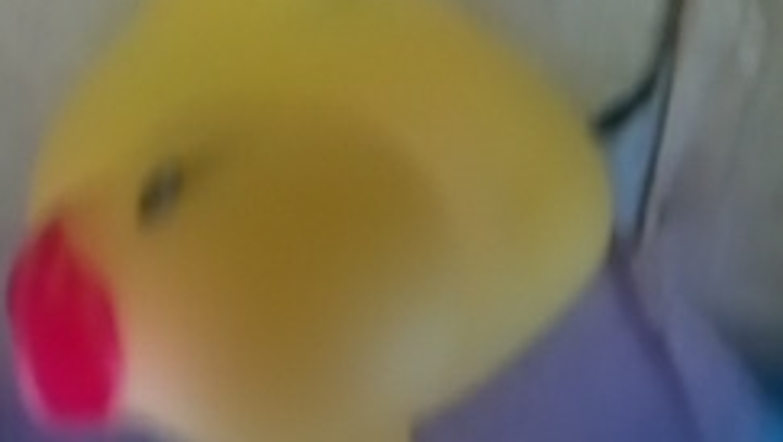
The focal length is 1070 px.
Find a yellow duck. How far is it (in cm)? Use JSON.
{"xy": [320, 204], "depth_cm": 5.1}
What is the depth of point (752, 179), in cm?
7.2
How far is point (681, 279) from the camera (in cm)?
7.3
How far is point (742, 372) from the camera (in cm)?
7.4
